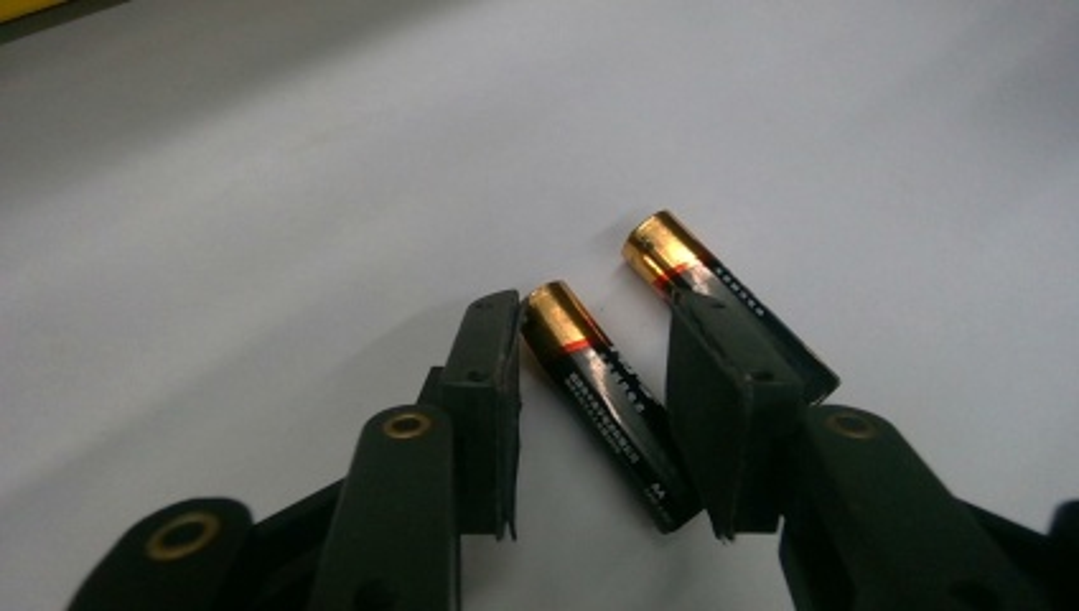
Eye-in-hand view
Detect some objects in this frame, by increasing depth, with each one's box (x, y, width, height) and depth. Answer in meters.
black and gold battery: [522, 283, 178, 249], 0.108 m
black and gold battery: [623, 211, 217, 194], 0.115 m

